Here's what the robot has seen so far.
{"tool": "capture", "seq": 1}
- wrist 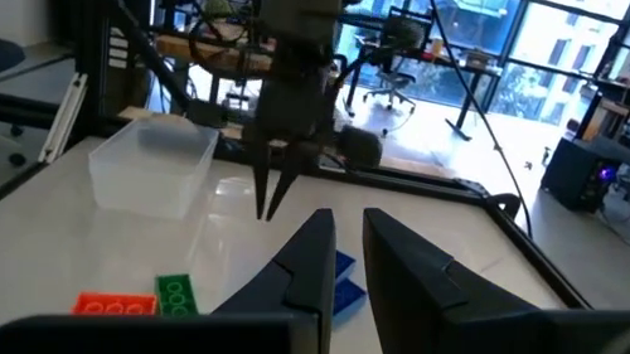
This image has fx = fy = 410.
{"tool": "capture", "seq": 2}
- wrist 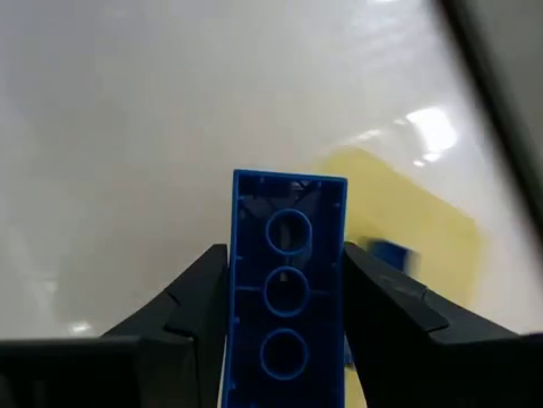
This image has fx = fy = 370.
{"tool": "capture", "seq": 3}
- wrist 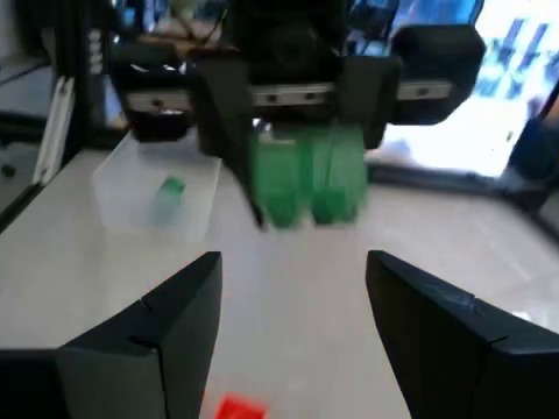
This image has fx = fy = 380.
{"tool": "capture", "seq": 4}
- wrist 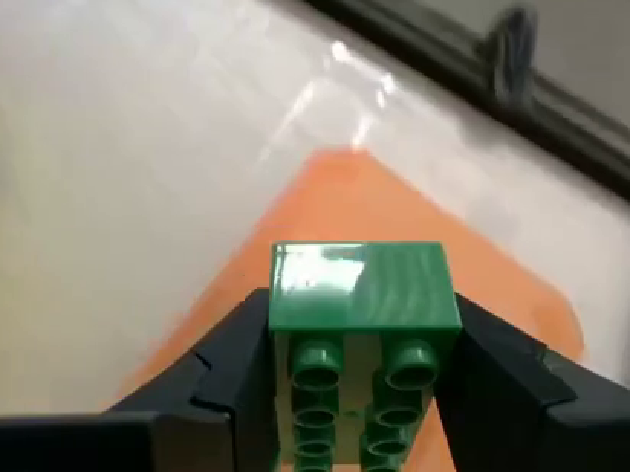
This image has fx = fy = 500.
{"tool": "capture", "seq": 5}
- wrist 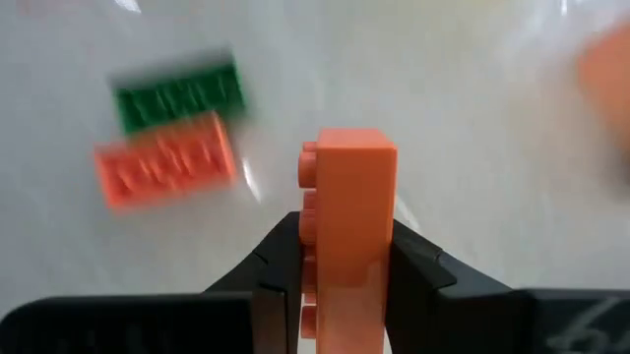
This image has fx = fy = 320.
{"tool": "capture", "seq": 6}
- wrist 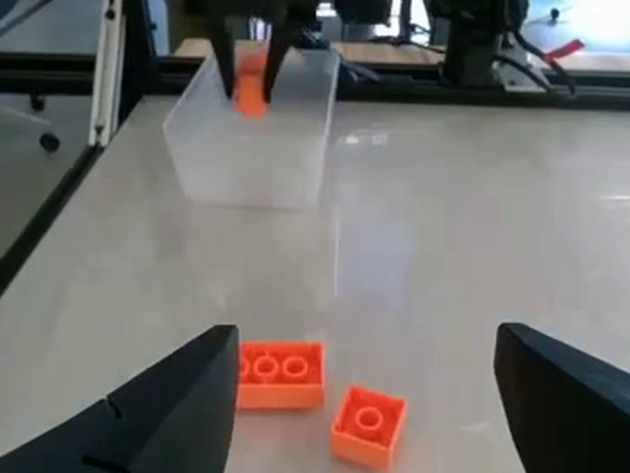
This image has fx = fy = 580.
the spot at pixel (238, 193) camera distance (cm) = 47
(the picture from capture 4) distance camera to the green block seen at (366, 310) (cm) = 8
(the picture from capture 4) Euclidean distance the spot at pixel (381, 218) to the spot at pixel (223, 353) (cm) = 14
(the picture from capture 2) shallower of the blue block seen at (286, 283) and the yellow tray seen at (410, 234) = blue block
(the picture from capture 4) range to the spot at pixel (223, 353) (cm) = 7
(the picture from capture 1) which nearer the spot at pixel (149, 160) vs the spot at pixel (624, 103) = spot at pixel (149, 160)
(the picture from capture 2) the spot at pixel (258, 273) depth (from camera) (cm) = 9
